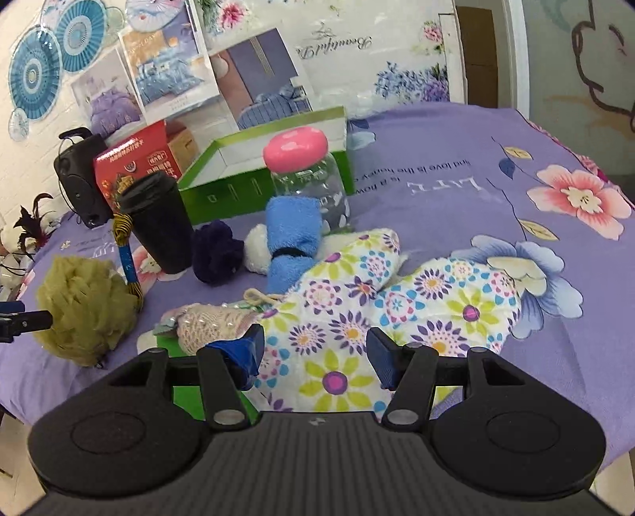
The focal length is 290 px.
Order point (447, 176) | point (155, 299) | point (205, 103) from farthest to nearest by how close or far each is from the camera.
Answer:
point (205, 103) > point (447, 176) > point (155, 299)

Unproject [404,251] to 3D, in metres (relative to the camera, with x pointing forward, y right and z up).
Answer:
(0.285, 0.085, 0.008)

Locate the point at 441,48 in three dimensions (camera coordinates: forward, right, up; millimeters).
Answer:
(454, 253, 431)

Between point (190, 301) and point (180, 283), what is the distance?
0.044 metres

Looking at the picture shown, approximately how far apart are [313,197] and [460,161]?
0.838ft

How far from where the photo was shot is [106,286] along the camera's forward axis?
258 mm

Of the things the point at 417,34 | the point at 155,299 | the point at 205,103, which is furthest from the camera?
the point at 205,103

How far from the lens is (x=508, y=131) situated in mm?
423

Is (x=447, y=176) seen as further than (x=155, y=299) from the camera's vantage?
Yes

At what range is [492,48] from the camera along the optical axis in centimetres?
103.7

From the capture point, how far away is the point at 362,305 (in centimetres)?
19.5

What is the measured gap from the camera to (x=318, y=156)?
0.263 metres

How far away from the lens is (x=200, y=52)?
0.467m

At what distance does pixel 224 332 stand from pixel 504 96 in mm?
1692

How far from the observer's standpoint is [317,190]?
0.281 metres

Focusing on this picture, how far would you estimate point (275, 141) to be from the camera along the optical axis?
0.269m

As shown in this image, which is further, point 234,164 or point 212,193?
point 234,164

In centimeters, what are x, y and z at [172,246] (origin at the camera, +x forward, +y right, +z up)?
(33.8, -18.2, 1.6)

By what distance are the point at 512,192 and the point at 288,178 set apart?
0.917 ft

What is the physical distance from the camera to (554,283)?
19.7 centimetres

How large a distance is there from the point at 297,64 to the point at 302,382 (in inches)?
21.65

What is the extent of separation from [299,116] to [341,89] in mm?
118
